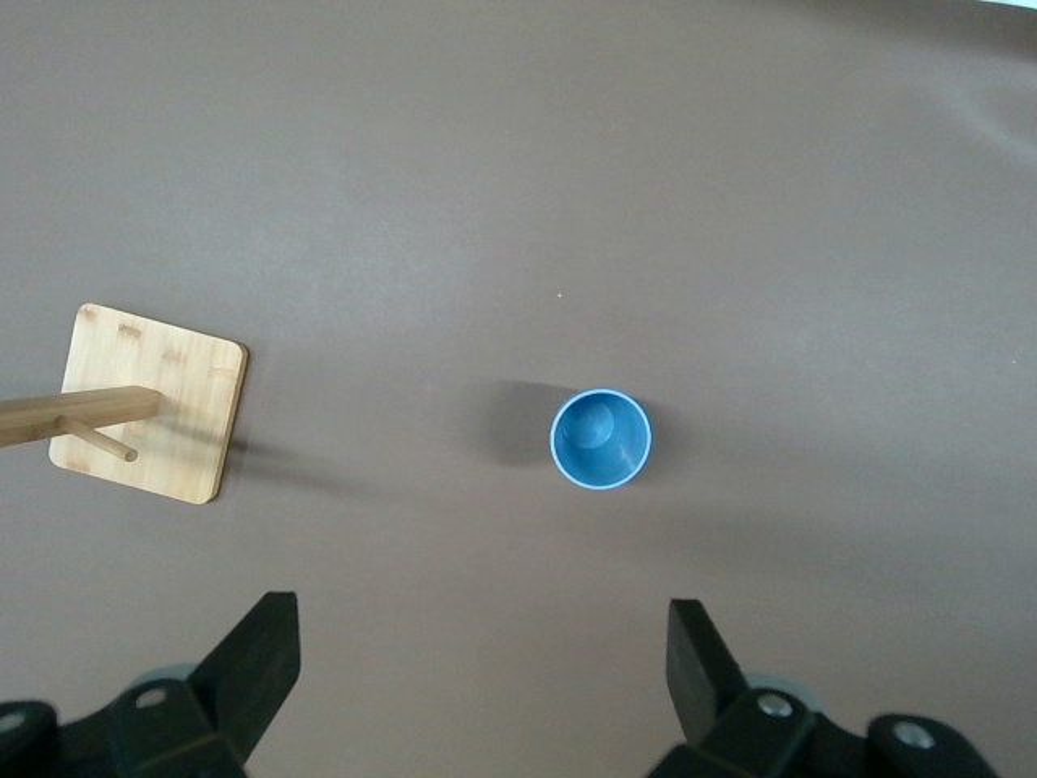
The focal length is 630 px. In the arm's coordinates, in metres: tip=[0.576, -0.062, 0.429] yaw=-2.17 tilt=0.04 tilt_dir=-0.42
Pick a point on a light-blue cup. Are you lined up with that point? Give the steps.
Light-blue cup: at (600, 430)
Where the gripper would land: (517, 440)
Offset right in the image: about 0.078 m
Offset up in the image: about 0.008 m
Image right, in the arm's axes = (cos(yaw), sin(yaw)) = (cos(-2.17), sin(-2.17)) = (-0.564, -0.826)
Image up, in the arm's axes = (-sin(yaw), cos(yaw)) = (0.826, -0.564)
Move = offset right * image right + offset up * image up = 0.078 * (-0.564, -0.826) + 0.008 * (0.826, -0.564) = (-0.037, -0.069) m
New position = tip + move = (0.576, -0.062) + (-0.037, -0.069) = (0.539, -0.131) m
Length of the move = sqrt((-0.037)^2 + (-0.069)^2) = 0.078 m
Lined up (within 0.02 m)? 0.078 >= 0.02, so no
